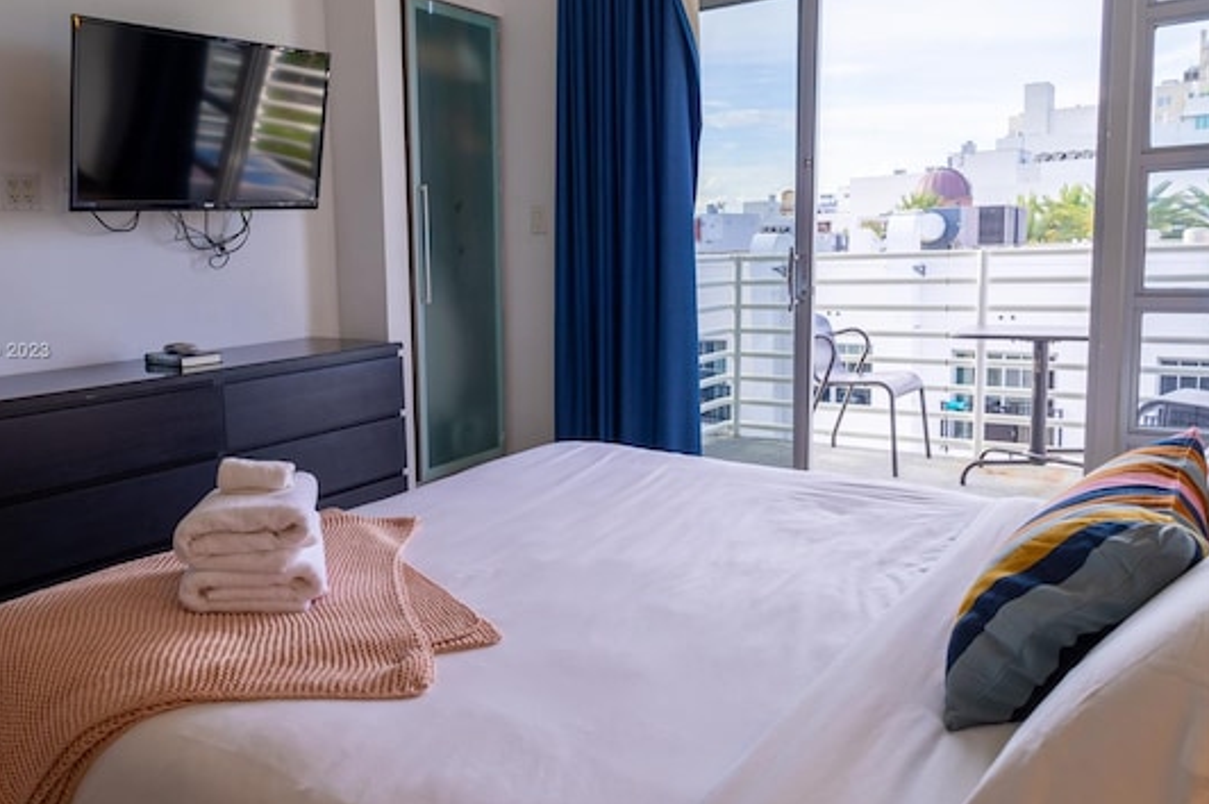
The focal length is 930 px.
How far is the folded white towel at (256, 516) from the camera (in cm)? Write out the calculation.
Opposite edges: (174, 532), (318, 516)
Real size: about 22.8 cm
Apparent size = sqrt((318 - 174)^2 + (532 - 516)^2) = 145 px
Depth = focal length * real size / apparent size = 930 * 22.8 / 145 = 146.2 cm
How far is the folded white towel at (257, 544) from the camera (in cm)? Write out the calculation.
Opposite edges: (182, 563), (322, 540)
Real size: about 22.3 cm
Apparent size = sqrt((322 - 182)^2 + (563 - 540)^2) = 142 px
Depth = focal length * real size / apparent size = 930 * 22.3 / 142 = 146.0 cm
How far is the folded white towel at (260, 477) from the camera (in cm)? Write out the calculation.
Opposite edges: (217, 475), (295, 475)
Real size: about 13.5 cm
Apparent size = 295 - 217 = 78 px
Depth = focal length * real size / apparent size = 930 * 13.5 / 78 = 161.0 cm
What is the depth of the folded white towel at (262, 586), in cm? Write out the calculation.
Opposite edges: (179, 600), (327, 570)
Real size: about 23.5 cm
Apparent size = sqrt((327 - 179)^2 + (600 - 570)^2) = 151 px
Depth = focal length * real size / apparent size = 930 * 23.5 / 151 = 144.7 cm
